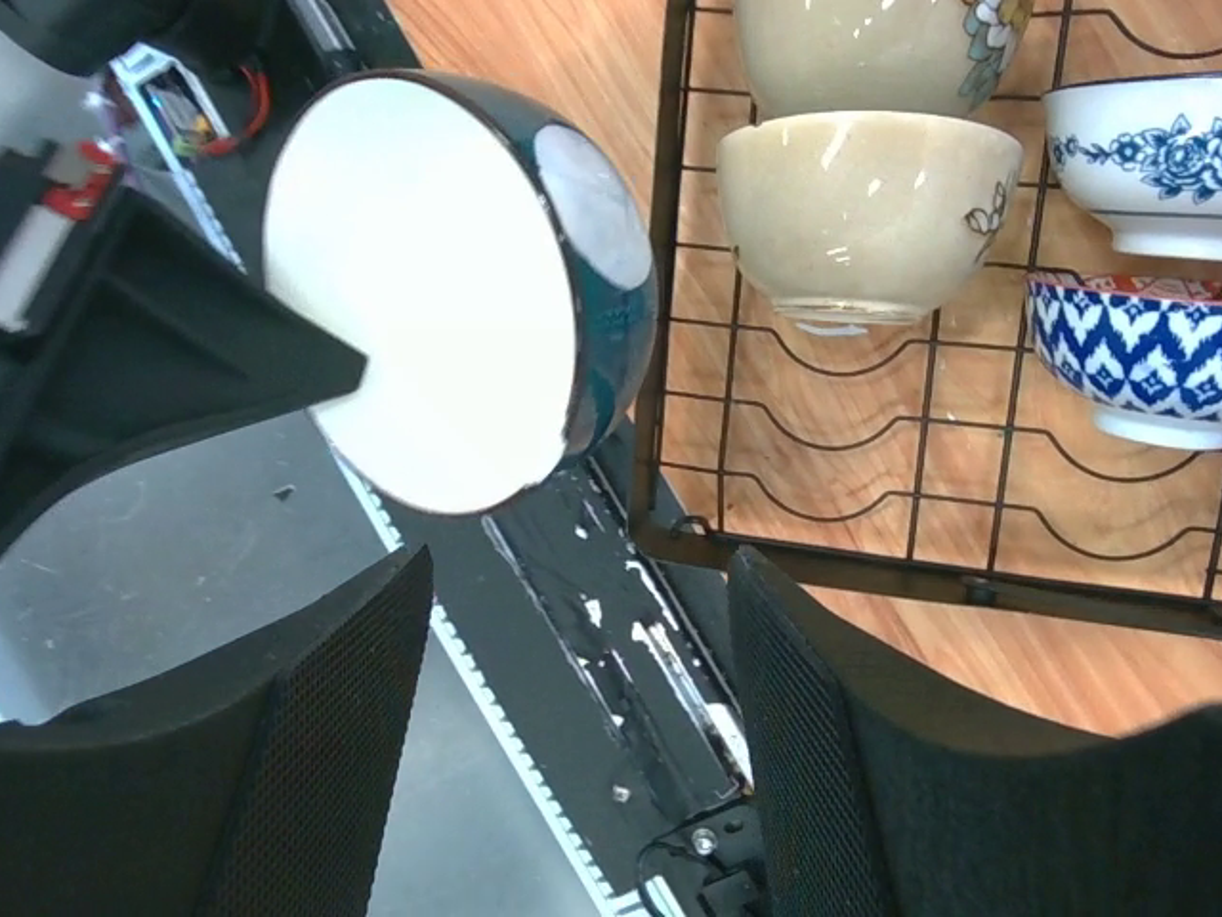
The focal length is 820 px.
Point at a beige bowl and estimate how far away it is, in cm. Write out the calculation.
Pixel: (867, 195)
Edges: (724, 218), (1003, 218)
Span in pixels = 1003 - 724 = 279 px
True span ≈ 10.1 cm
Depth = focal length × true span / span in pixels = 820 × 10.1 / 279 = 29.7 cm
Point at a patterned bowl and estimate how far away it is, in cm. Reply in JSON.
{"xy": [1198, 358], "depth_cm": 26.7}
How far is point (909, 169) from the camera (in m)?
0.28
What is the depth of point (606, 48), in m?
0.41
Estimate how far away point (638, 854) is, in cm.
46.2
